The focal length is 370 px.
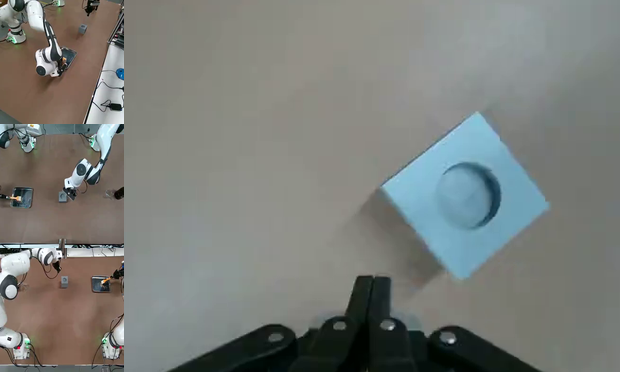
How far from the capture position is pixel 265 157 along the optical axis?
352 mm

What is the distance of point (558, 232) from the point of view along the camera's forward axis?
352mm

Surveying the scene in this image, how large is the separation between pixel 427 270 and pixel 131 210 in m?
0.28

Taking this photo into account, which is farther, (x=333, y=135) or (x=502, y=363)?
(x=333, y=135)

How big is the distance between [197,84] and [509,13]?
0.31 m

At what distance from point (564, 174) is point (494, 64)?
12.9cm

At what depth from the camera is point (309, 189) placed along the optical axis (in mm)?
352

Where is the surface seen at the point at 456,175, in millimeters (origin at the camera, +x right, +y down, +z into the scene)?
(66, -8, 282)

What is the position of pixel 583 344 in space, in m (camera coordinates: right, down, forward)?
(0.210, 0.157, 0.353)

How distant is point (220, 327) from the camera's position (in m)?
0.35

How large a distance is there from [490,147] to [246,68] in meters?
0.24

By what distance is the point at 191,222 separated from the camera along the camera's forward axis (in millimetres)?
353

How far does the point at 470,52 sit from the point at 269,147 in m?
0.21

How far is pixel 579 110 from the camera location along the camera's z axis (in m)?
0.35

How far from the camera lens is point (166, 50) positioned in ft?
1.15

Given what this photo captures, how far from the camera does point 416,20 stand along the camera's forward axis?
350 mm

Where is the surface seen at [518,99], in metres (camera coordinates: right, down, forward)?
(0.144, -0.085, 0.351)

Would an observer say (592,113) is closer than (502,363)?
No

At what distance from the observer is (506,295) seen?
1.158 ft

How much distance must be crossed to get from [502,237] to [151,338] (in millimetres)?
329
